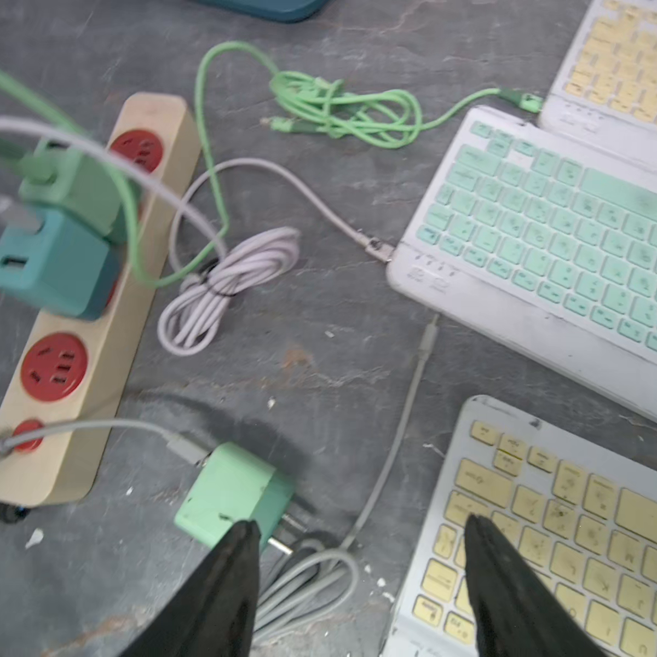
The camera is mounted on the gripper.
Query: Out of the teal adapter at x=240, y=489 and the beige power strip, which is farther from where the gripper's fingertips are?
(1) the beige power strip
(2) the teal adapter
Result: 1
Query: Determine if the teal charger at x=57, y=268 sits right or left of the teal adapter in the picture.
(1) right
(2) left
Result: 2
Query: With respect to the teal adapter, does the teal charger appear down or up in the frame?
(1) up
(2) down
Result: 1
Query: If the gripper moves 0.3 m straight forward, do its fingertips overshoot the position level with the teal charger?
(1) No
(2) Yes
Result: 2
